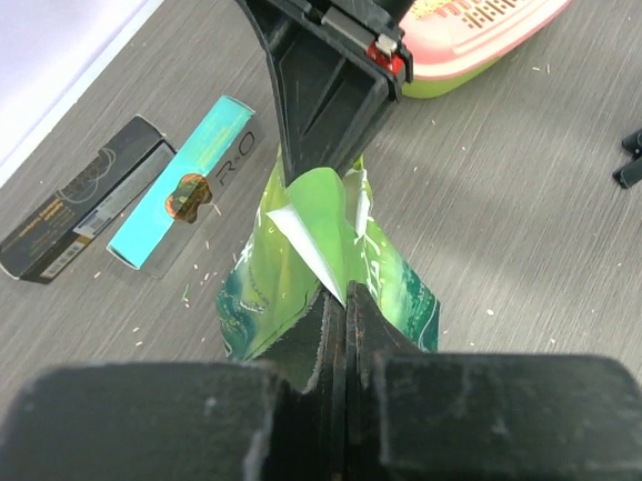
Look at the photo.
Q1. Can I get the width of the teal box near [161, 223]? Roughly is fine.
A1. Around 5 cm

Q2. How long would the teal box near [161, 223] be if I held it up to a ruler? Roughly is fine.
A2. Around 19 cm

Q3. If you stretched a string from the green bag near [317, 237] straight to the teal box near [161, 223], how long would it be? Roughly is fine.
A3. Around 31 cm

